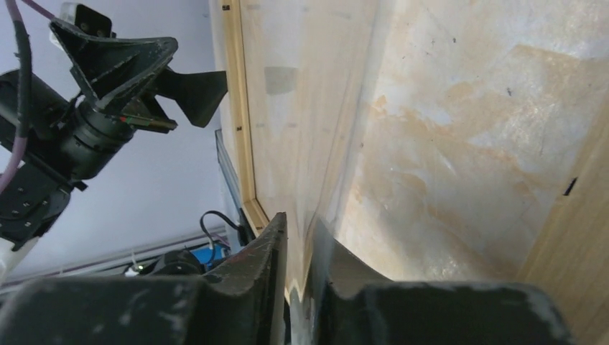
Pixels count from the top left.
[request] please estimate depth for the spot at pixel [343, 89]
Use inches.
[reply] about 5.9 inches
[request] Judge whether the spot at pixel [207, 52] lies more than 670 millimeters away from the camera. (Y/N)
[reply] N
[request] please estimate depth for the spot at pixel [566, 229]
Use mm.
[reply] about 72 millimeters
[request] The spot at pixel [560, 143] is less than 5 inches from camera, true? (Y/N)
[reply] Y
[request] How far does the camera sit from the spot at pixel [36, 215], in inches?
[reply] about 12.4 inches
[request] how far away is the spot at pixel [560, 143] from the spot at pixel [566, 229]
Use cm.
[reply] about 2.0 centimeters
